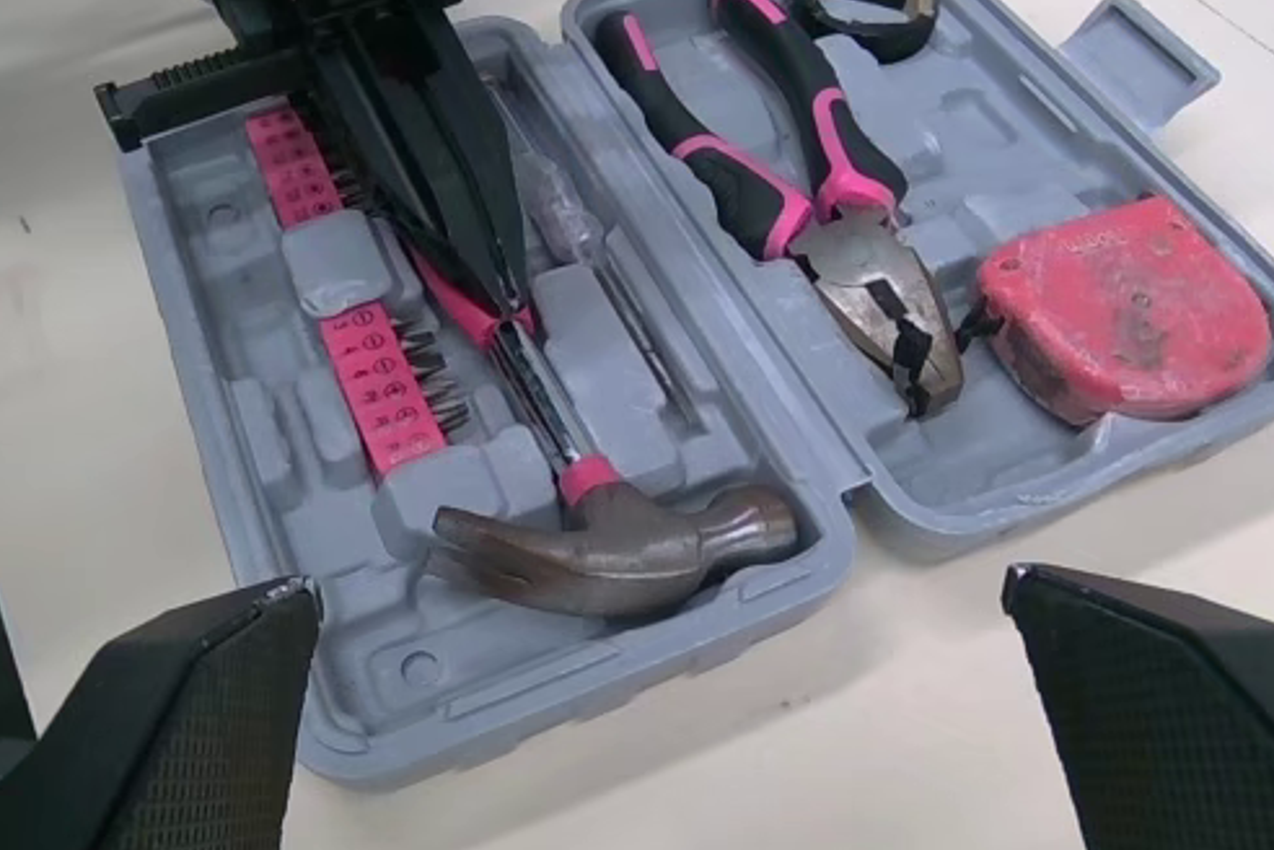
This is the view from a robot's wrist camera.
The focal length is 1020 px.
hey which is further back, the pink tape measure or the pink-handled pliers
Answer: pink-handled pliers
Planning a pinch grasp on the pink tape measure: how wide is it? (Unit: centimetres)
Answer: 6.0
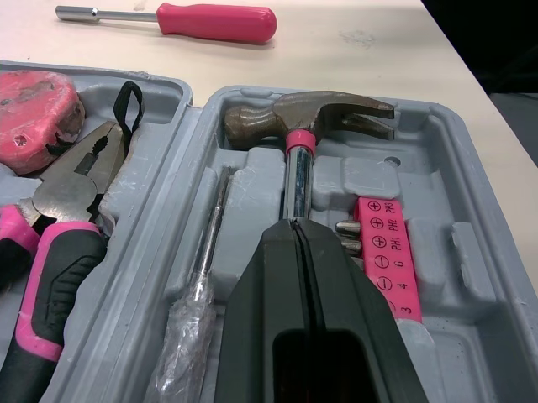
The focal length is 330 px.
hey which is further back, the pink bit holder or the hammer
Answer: hammer
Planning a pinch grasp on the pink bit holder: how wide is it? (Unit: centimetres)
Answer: 1.6
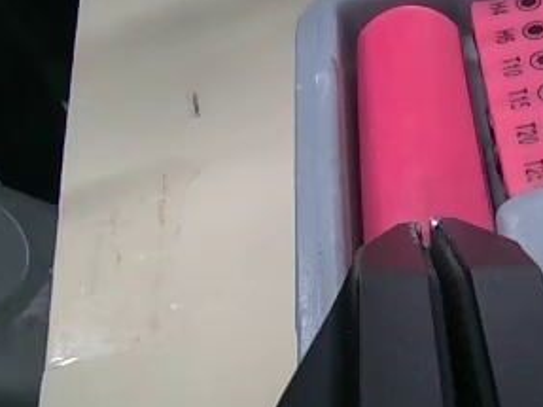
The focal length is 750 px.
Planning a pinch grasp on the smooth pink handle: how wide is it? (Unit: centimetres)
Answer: 2.1
